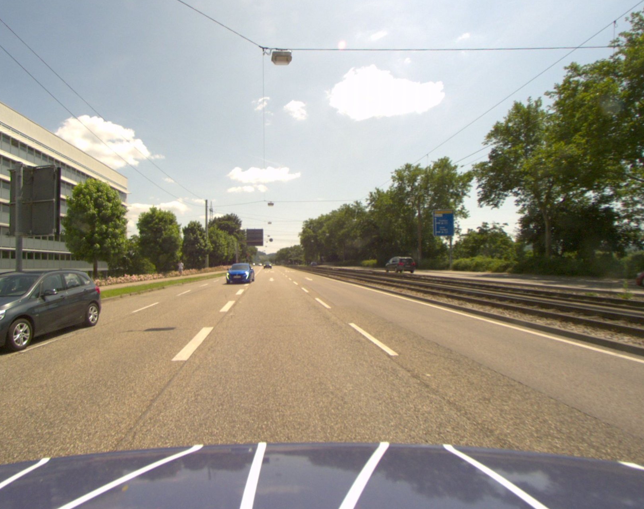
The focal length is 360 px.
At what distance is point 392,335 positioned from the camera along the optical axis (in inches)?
323

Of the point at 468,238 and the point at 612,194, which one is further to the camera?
the point at 468,238

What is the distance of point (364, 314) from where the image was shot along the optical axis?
11150 millimetres

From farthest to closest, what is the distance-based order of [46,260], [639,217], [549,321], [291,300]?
[46,260], [639,217], [291,300], [549,321]

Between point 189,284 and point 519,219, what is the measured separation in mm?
33364

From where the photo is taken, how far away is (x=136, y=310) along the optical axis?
12.7m

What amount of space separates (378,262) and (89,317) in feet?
239

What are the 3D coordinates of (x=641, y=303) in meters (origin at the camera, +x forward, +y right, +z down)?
(13.86, 10.29, 1.65)

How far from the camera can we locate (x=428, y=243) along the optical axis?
71.4 meters

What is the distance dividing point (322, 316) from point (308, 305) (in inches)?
108

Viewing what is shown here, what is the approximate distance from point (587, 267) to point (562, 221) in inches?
224

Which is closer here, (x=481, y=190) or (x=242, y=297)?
(x=242, y=297)

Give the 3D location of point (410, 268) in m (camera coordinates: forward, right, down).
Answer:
(37.67, 8.24, 1.48)

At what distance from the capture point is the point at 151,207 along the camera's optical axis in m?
37.0

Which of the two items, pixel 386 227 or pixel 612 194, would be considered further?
pixel 386 227

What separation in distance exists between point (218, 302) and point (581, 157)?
77.2ft

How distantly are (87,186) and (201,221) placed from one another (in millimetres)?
25109

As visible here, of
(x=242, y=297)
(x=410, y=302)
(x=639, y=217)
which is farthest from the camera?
(x=639, y=217)

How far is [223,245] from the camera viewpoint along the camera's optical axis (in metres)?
61.8

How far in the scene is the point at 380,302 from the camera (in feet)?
46.8

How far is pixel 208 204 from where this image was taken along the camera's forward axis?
56081mm

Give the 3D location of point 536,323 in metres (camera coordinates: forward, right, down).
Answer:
(9.89, 5.12, 1.71)

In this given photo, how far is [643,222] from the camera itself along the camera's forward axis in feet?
101
